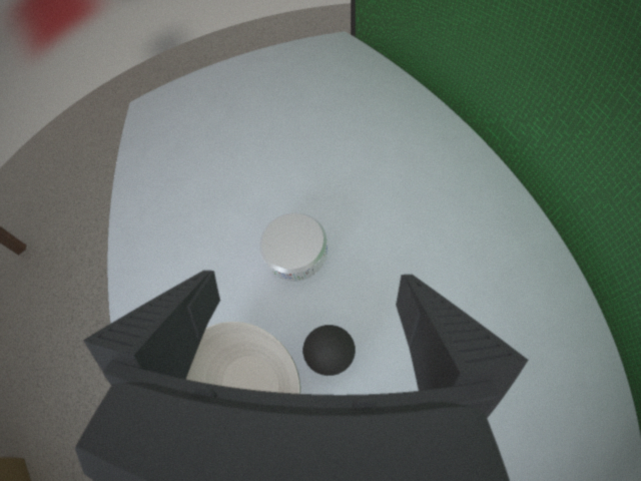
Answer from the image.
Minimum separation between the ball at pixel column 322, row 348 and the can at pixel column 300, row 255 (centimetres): 6.8
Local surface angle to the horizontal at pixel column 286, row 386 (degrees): 42
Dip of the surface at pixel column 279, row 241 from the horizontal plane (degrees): 0
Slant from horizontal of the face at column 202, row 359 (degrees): 60
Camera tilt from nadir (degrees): 28
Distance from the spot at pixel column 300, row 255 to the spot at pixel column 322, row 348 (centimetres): 11.6
